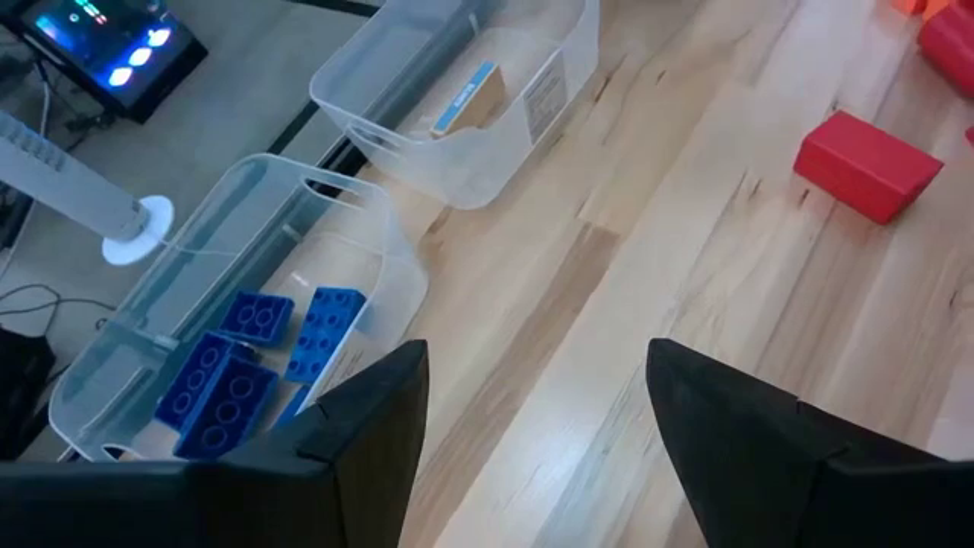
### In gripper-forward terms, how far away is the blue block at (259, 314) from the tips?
8 in

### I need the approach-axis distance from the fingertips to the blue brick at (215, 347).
8 in

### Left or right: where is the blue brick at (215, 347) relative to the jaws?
left

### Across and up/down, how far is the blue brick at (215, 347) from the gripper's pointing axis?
left 8 in, down 4 in

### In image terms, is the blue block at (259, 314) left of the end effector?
yes

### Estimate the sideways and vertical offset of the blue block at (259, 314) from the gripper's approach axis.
left 7 in, down 3 in

